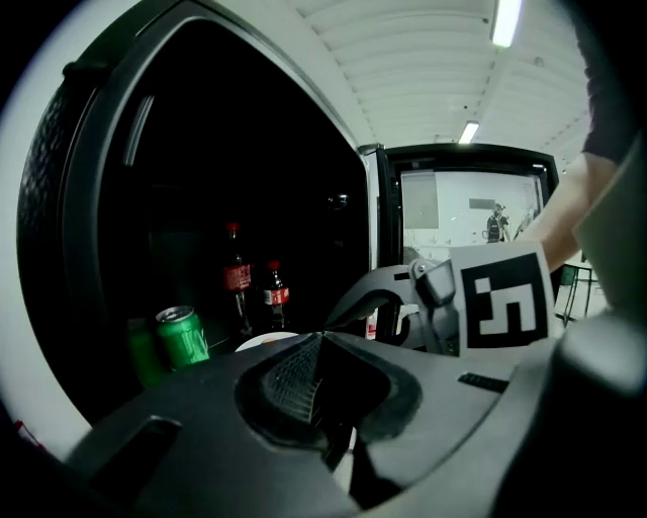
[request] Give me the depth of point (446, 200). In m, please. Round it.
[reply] ~3.00 m
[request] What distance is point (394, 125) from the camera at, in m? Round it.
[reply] ~2.06 m
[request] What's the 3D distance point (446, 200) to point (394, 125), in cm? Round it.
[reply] ~220 cm
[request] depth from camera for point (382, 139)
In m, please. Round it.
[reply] ~2.49 m
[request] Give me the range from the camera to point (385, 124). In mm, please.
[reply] ~2061 mm
